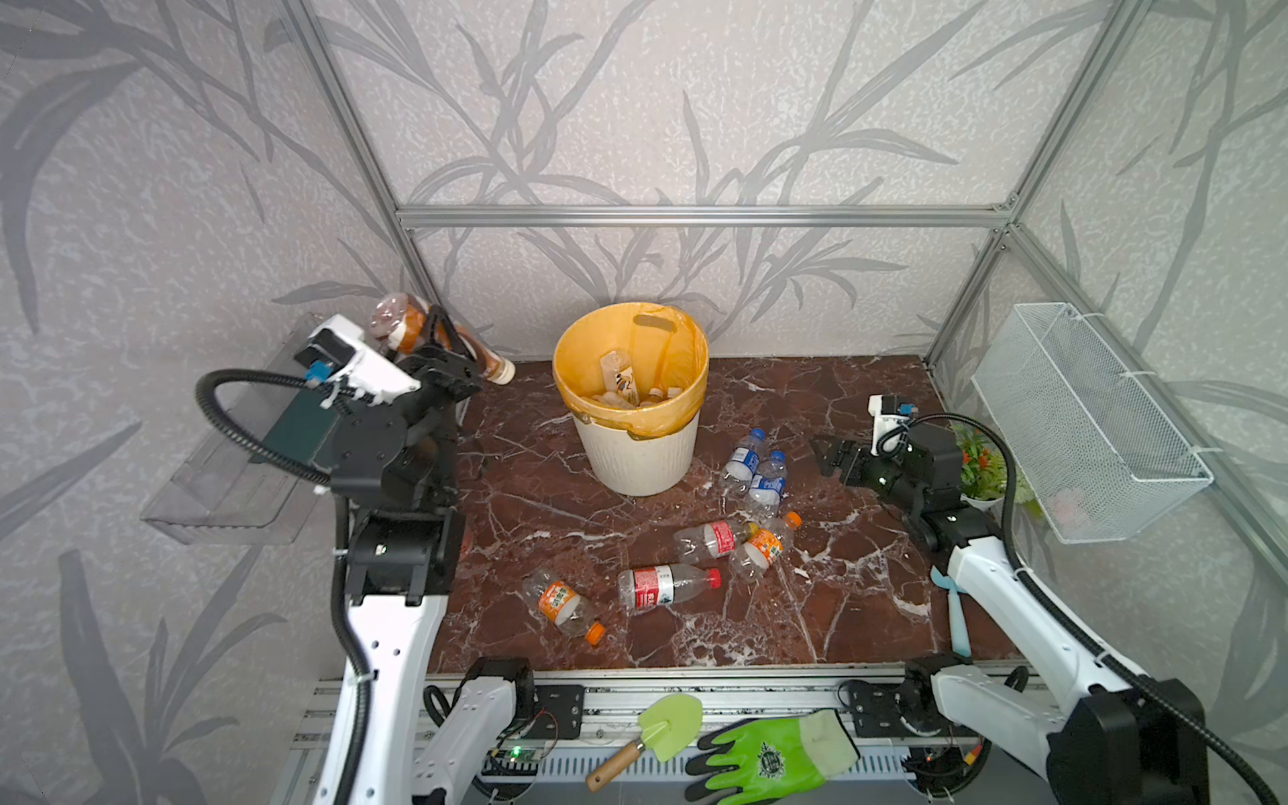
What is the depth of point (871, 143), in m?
0.879
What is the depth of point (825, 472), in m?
0.735
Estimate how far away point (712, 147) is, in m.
0.887
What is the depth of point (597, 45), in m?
0.768
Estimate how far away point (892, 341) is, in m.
1.239
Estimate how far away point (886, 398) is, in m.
0.722
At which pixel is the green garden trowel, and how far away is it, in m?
(667, 724), 0.732 m
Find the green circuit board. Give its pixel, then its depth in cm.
(498, 763), 73.0 cm
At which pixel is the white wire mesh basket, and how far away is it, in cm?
(1114, 474), 61.9 cm
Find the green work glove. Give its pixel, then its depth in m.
(755, 761), 0.696 m
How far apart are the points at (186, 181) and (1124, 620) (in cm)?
139.5
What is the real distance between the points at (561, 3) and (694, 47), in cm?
20.5
